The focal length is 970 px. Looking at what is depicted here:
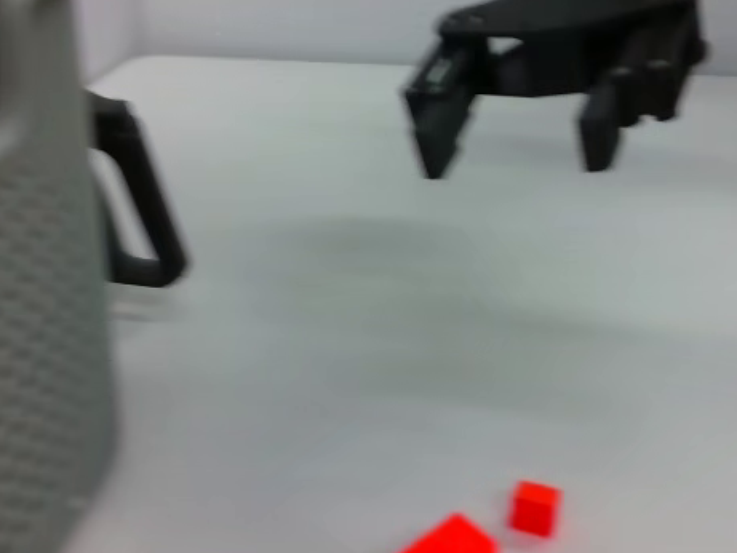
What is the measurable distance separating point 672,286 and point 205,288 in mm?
242

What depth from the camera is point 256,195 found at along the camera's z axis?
614 mm

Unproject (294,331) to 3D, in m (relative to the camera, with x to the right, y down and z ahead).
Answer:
(-0.036, 0.027, 0.471)

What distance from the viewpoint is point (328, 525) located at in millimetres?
353

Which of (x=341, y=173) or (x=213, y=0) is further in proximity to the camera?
(x=213, y=0)

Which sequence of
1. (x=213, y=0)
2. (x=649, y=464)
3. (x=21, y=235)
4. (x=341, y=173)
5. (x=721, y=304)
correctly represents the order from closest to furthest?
(x=21, y=235) < (x=649, y=464) < (x=721, y=304) < (x=341, y=173) < (x=213, y=0)

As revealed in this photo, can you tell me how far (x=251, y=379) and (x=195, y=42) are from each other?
21.45 inches

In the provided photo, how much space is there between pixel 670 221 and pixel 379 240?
0.171 m

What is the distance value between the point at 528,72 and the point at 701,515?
17.4 centimetres

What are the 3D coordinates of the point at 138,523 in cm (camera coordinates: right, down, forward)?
(-8.4, 9.1, 35.4)

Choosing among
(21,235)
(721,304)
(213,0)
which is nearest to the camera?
(21,235)

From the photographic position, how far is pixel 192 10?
34.90 inches

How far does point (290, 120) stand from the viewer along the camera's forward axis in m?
0.737

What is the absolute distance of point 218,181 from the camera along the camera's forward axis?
0.636 meters

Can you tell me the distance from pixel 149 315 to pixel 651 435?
0.246m

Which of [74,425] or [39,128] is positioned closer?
[39,128]

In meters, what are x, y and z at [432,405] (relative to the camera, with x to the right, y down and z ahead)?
(0.027, 0.055, 0.417)

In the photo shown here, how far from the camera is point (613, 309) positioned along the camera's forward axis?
0.486 metres

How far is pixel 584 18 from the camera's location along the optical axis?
0.346 metres

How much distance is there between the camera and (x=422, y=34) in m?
0.852

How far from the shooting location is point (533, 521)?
0.347 metres

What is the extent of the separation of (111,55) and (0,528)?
2.086 feet

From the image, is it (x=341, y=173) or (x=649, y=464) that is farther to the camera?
(x=341, y=173)
